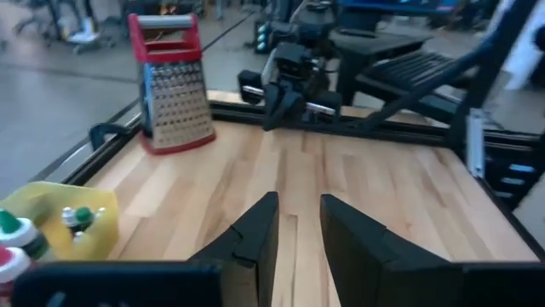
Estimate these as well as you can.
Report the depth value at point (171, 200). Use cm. roughly 44.7 cm
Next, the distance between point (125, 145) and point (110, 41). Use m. roughly 4.213 m
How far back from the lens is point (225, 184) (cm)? roughly 48.8 cm
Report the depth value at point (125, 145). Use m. roughly 0.563 m
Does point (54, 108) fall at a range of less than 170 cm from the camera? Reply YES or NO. NO
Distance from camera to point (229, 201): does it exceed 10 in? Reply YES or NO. YES
